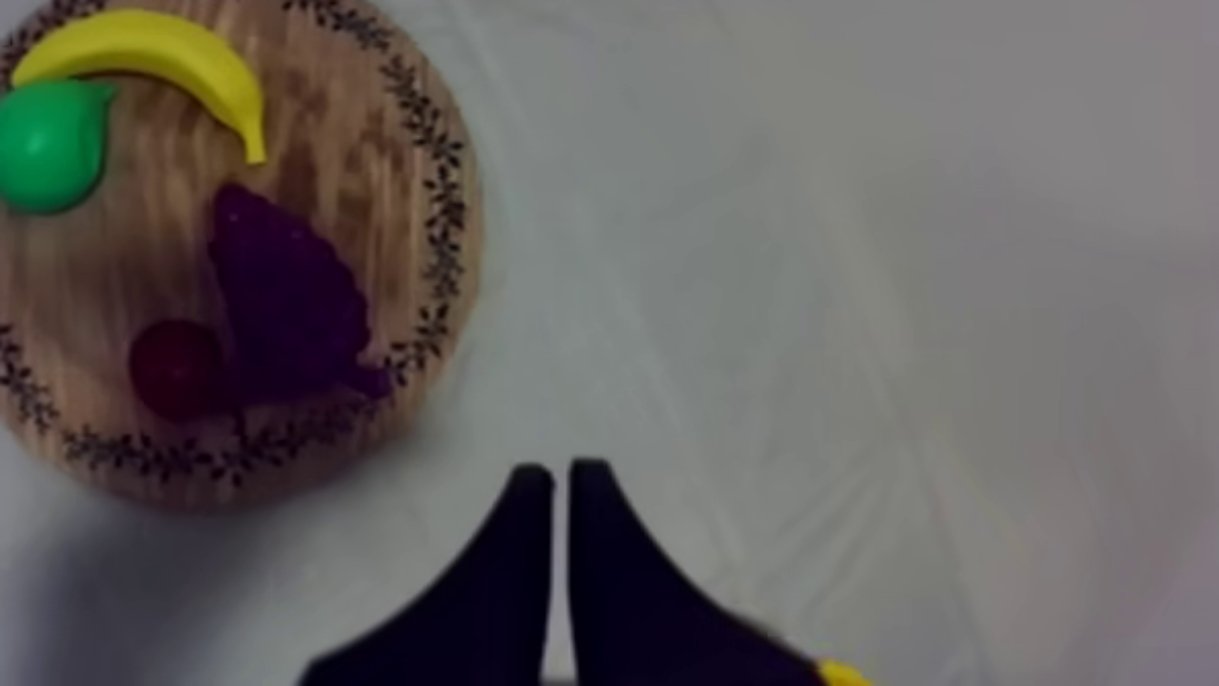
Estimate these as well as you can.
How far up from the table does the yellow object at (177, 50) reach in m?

0.030

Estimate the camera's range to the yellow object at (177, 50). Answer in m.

0.348

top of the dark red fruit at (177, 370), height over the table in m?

0.039

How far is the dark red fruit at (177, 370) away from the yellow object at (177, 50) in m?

0.161

